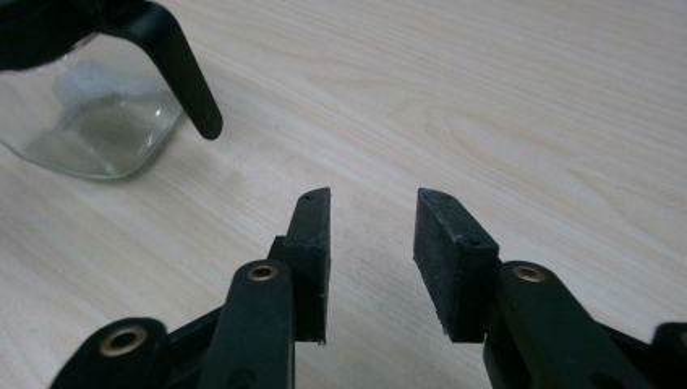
quick check: the spot at [182, 161] or the spot at [519, 266] closer to cam? Answer in JSON.
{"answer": "spot at [519, 266]"}
how far between the spot at [256, 54] and the spot at [577, 284]
Use mm. Answer in JSON.
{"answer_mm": 222}
The spot at [88, 67] further away than the spot at [436, 224]? Answer in JSON.
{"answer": true}
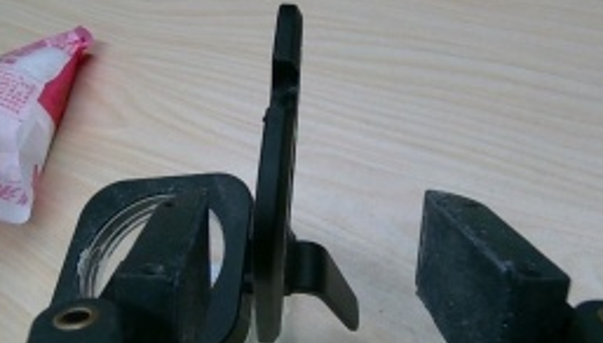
quick check: the spot at [552, 320] or the spot at [470, 196] closer to cam? Answer in JSON.
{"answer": "spot at [552, 320]"}
how far between the spot at [547, 55] and the spot at [573, 64]
Use mm. Answer in JSON.
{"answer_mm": 15}
The spot at [339, 151] further away than the spot at [99, 323]? Answer in JSON.
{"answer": true}
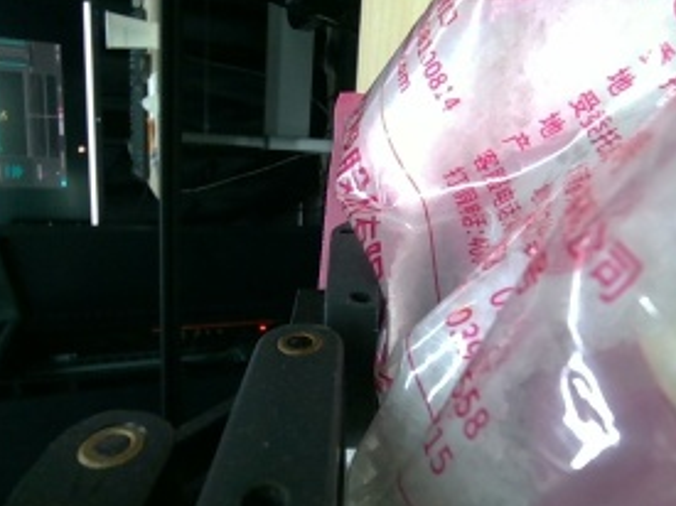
quick check: the spot at [13, 195] or the spot at [389, 453] closer to cam? Answer in JSON.
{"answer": "spot at [389, 453]"}
how far between the spot at [389, 453] and the spot at [301, 364]
Use mm. Answer in JSON.
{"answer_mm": 19}
The spot at [60, 79] further away than the spot at [301, 364]? Answer in JSON.
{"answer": true}
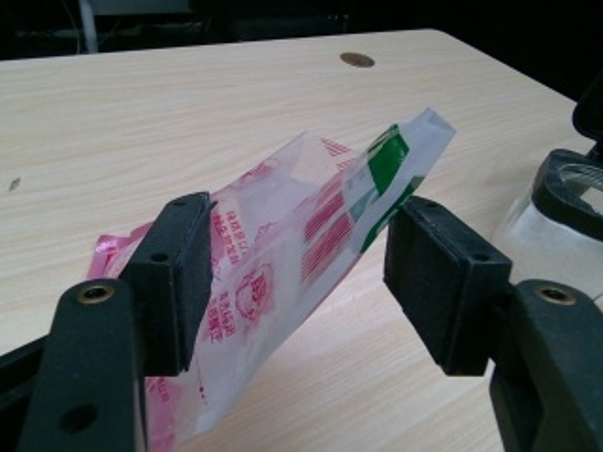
quick check: the spot at [87, 34] or the spot at [95, 247] closer to cam? Answer in JSON.
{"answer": "spot at [95, 247]"}
how far between the spot at [162, 277] and the spot at [87, 34]
Use mm. Answer in JSON.
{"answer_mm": 1648}
The spot at [368, 371] further away than the spot at [217, 106]? Answer in JSON.
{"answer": false}
